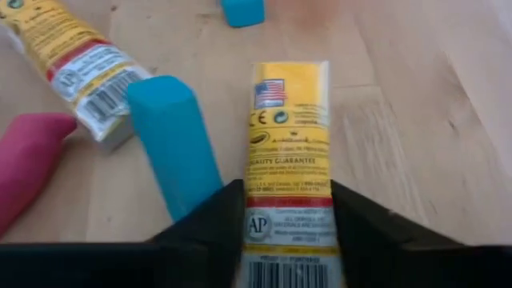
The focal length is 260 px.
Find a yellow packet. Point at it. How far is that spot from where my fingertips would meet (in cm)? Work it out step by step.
Where the fingertips would meet: pixel (281, 189), depth ≈ 10.9 cm
Yellow packet: pixel (290, 257), depth ≈ 7.7 cm
Ahead = object depth − fingertip depth = 7.7 − 10.9 = -3.2 cm
Right of the fingertips ≈ 0.0 cm
Down from the fingertips ≈ 1.5 cm
Total distance = √(ahead² + right² + down²) = √((-3.2)² + 0.0² + 1.5²) = 3.5 cm
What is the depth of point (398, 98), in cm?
12.5
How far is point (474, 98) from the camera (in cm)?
12.8
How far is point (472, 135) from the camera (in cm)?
12.1
